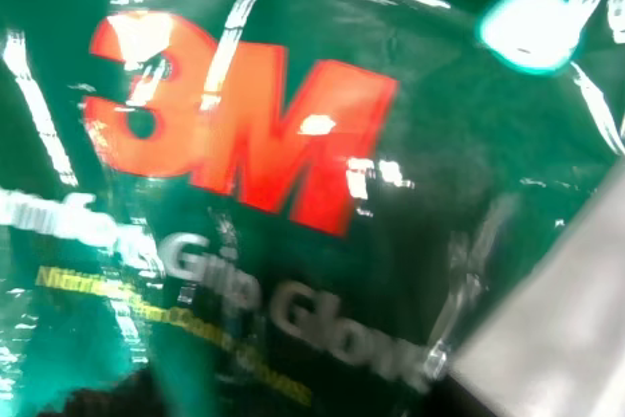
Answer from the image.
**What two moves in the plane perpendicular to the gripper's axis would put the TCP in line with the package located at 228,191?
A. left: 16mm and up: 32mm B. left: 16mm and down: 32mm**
A.

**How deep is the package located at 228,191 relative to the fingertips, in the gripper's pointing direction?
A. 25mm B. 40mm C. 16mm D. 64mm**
B.

